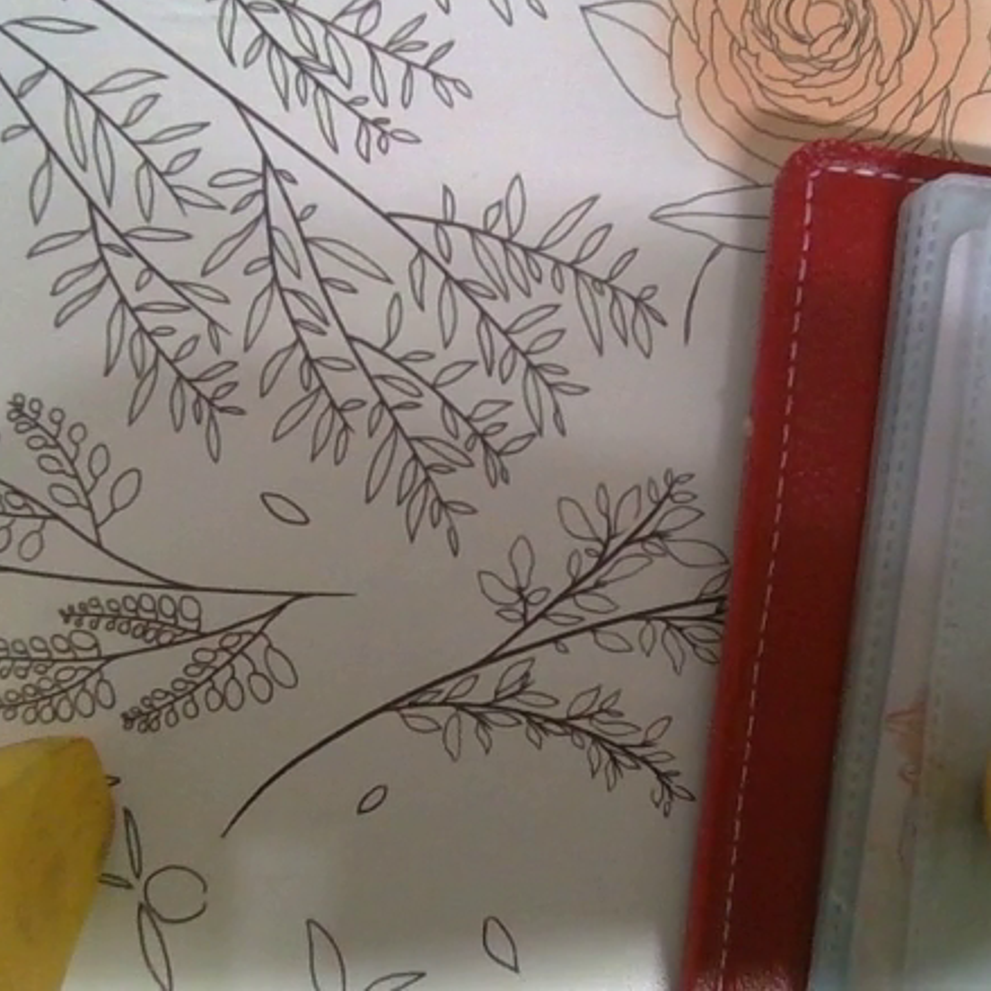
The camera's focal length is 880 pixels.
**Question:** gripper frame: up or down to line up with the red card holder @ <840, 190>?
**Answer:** It's up in the gripper's frame.

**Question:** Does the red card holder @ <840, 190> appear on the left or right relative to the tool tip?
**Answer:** right

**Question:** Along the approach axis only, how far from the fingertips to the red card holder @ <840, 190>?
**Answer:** Around 2.7 cm to go.

